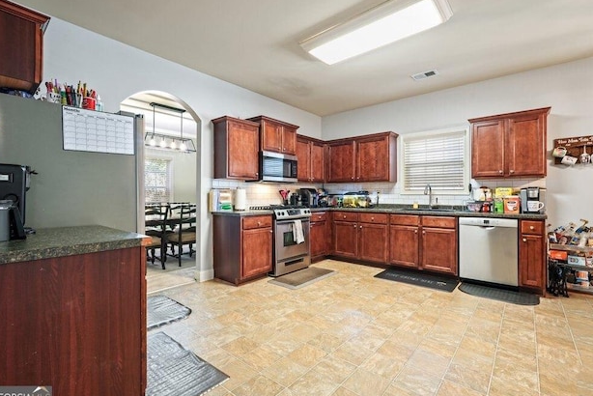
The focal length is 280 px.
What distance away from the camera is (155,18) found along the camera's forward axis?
2772 millimetres

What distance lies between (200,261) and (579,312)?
438 cm

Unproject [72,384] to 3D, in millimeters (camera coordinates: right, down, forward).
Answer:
(-1018, 852, 1293)

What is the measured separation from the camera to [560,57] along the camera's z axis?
137 inches

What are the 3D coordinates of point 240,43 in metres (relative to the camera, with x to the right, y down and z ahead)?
(-0.63, -1.74, 3.23)

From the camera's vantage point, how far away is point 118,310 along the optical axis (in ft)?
4.69

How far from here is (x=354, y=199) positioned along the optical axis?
5243mm

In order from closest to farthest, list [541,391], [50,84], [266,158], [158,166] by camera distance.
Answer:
[541,391] < [50,84] < [266,158] < [158,166]

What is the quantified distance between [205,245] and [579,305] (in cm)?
449

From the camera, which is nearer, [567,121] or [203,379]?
[203,379]

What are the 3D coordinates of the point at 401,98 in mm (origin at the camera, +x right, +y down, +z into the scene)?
(1841, -1753, 4974)

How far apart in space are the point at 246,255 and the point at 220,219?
0.64m

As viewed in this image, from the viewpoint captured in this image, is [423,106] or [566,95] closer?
[566,95]

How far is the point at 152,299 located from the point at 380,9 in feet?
12.3

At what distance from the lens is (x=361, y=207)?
511 cm

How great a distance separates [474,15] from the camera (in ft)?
8.77

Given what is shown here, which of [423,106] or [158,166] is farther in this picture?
[158,166]

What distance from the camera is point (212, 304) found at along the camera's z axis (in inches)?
122

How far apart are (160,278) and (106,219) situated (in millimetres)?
2184

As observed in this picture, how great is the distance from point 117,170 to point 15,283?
130 centimetres

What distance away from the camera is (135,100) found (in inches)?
207

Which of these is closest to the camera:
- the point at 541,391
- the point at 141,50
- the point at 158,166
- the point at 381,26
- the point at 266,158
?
the point at 541,391

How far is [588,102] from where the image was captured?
350 centimetres
